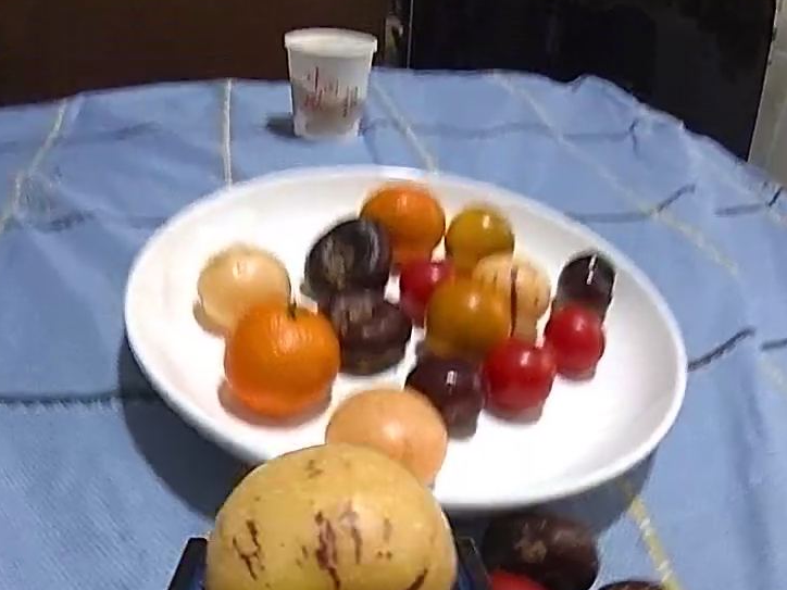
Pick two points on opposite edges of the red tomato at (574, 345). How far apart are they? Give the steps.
True span ≈ 3.4 cm
Opposite edges: (574, 303), (574, 377)
Span in pixels = 377 - 303 = 74 px
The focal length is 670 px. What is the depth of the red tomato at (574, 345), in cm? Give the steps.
Distance from the camera = focal length · true span / span in pixels = 670 · 3.4 / 74 = 30.8 cm
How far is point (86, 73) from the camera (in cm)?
114.1
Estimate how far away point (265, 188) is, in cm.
36.4
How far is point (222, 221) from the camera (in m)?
0.344
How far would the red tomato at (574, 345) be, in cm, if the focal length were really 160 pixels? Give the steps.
Distance from the camera = focal length · true span / span in pixels = 160 · 3.4 / 74 = 7.4 cm
